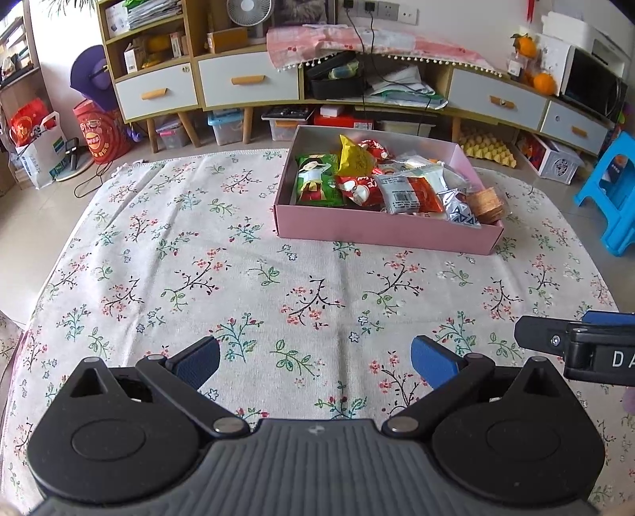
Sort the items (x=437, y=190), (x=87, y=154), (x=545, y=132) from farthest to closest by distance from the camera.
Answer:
(x=87, y=154), (x=545, y=132), (x=437, y=190)

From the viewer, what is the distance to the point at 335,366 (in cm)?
22.8

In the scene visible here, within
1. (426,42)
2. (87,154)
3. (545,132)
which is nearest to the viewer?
(426,42)

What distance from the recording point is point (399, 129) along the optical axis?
1.04 m

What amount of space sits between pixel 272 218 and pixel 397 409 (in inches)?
9.53

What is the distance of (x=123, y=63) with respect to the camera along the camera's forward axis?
786 mm

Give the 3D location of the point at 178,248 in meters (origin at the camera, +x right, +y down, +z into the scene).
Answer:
(-0.154, -0.024, 0.309)

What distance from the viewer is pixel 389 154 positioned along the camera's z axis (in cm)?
39.7

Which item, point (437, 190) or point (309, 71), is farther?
point (309, 71)

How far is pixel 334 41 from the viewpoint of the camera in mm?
776

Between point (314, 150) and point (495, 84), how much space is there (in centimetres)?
92.8

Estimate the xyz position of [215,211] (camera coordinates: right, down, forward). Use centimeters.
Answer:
(-12.3, -7.2, 34.8)

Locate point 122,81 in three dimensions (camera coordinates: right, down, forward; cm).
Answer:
(-77.1, -75.2, 81.1)

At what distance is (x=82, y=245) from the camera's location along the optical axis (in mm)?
318

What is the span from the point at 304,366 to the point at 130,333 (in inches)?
6.71

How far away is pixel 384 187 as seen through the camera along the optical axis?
0.29m

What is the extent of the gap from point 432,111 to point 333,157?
823 mm

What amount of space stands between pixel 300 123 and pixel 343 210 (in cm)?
90.1

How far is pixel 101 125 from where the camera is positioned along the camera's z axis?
99.1 cm

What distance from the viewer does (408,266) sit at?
298mm

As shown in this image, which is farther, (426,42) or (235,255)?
(426,42)

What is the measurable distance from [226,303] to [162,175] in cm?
28.2

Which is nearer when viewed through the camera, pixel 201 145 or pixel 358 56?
pixel 358 56
